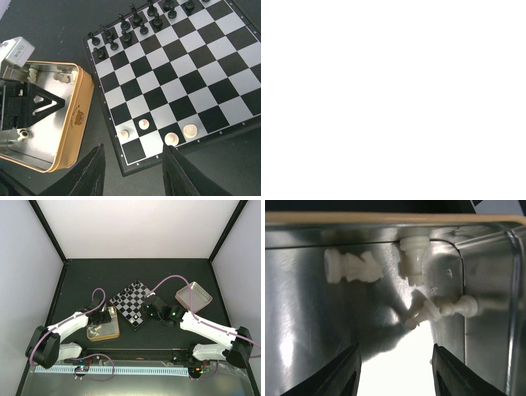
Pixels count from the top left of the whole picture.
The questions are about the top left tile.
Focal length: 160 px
Operator: gripper to the tin near (75, 122): go left or go right?
Robot: Left
Operator: Looking at this frame, how far are the fingertips from the board near (183, 77)?
Robot: ~19.1 cm
Operator: What forward advance puts the fingertips level with the tin near (75, 122)?
Robot: ~15.6 cm
